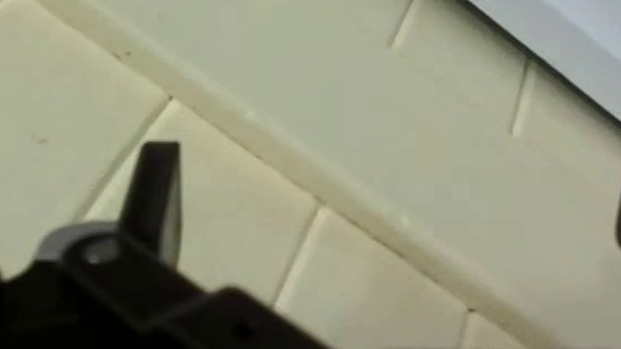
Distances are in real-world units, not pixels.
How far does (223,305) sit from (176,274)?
0.054 ft

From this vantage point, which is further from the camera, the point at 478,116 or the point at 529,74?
the point at 529,74

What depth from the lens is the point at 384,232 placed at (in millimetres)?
368

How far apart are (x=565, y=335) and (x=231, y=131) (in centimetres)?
17.1

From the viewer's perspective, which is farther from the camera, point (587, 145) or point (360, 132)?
point (587, 145)

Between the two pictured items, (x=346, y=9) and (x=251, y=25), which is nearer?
(x=251, y=25)

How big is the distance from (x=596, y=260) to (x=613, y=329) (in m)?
0.04

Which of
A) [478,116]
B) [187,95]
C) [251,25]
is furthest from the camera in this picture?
[478,116]

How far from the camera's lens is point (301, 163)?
0.36m

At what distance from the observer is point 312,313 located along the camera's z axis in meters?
0.34

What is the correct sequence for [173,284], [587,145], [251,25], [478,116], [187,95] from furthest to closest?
[587,145]
[478,116]
[251,25]
[187,95]
[173,284]

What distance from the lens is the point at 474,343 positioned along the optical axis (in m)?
0.38

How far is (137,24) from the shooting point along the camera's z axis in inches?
13.40

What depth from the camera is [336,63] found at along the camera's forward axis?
1.290 feet

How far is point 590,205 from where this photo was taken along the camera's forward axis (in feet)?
1.43

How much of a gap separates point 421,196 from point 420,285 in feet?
0.13

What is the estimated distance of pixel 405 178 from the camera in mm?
376

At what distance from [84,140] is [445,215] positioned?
0.535 ft

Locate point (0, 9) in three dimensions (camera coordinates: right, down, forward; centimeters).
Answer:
(-13.0, -6.9, 33.0)

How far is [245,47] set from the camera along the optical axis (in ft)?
1.20

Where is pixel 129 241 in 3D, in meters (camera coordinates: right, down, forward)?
(-0.026, 0.010, 0.119)

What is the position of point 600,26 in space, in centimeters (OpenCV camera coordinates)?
(17.2, -8.9, 49.8)

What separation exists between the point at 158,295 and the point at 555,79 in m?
0.46
